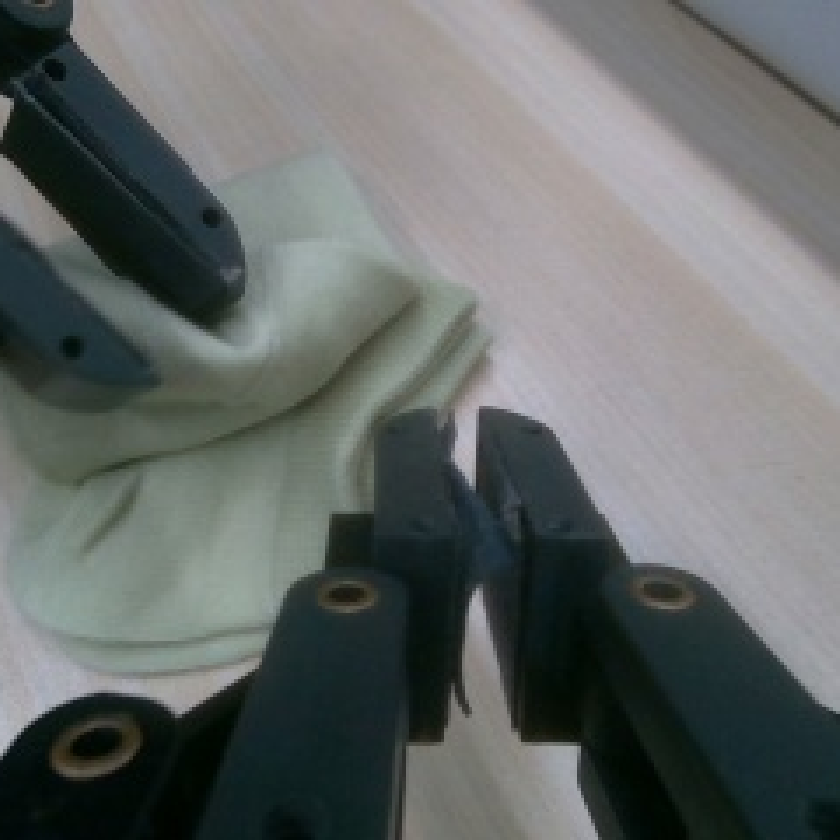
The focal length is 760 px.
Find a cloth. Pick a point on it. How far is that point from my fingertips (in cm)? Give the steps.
Where the fingertips would meet: at (447, 464), depth ≈ 11.2 cm
Cloth: at (201, 481), depth ≈ 14.3 cm
Ahead = object depth - fingertip depth = 14.3 - 11.2 = 3.1 cm
Right of the fingertips ≈ -4.4 cm
Down from the fingertips ≈ 0.5 cm
Straight-line distance = √(ahead² + right² + down²) = √(3.1² + (-4.4)² + 0.5²) = 5.4 cm
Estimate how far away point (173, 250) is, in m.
0.129
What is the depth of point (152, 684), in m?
0.123
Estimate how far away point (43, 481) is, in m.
0.155
